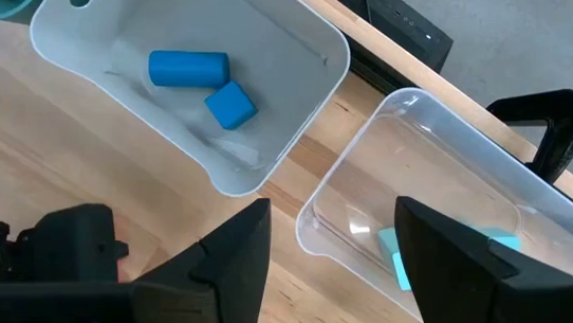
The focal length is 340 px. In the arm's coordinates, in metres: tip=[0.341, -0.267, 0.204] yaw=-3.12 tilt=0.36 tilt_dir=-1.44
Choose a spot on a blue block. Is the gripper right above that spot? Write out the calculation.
Blue block: at (228, 103)
Spot straight below the gripper: (325, 171)
Error right in the image ≈ -0.082 m
Error up in the image ≈ 0.059 m
Image right, in the arm's axes = (cos(yaw), sin(yaw)) = (cos(-3.12), sin(-3.12)) = (-1.000, -0.022)
Image up, in the arm's axes = (-sin(yaw), cos(yaw)) = (0.022, -1.000)
Move = error right × image right + error up × image up = -0.082 × (-1.000, -0.022) + 0.059 × (0.022, -1.000) = (0.083, -0.057) m
Goal = tip + move = (0.341, -0.267) + (0.083, -0.057) = (0.424, -0.324) m
Distance to move = √(0.083² + (-0.057)²) = 0.101 m
Lined up (within 0.02 m)? 0.101 ≥ 0.02, so no
